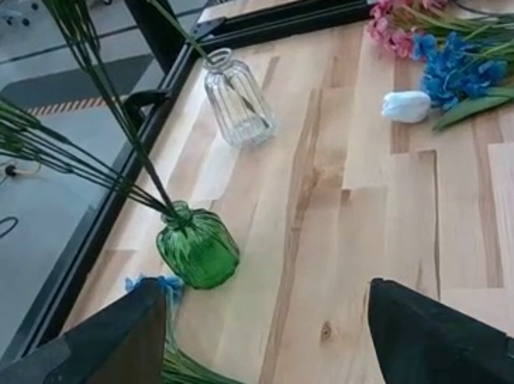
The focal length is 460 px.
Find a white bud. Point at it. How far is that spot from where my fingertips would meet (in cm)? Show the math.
Where the fingertips would meet: at (270, 297), depth ≈ 11.0 cm
White bud: at (407, 106), depth ≈ 46.3 cm
Ahead = object depth - fingertip depth = 46.3 - 11.0 = 35.3 cm
Right of the fingertips ≈ 17.3 cm
Down from the fingertips ≈ -13.3 cm
Total distance = sqrt(ahead^2 + right^2 + down^2) = sqrt(35.3^2 + 17.3^2 + (-13.3)^2) = 41.5 cm
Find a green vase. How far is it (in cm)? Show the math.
Location: (193, 242)
Edges: (167, 215), (229, 277)
Apparent size = sqrt((229 - 167)^2 + (277 - 215)^2) = 88 px
True size ≈ 8.4 cm
Depth = focal length * true size / apparent size = 460 * 8.4 / 88 = 43.9 cm
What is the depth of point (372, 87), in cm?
53.9
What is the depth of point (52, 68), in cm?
348.0
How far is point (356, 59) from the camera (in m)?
0.589
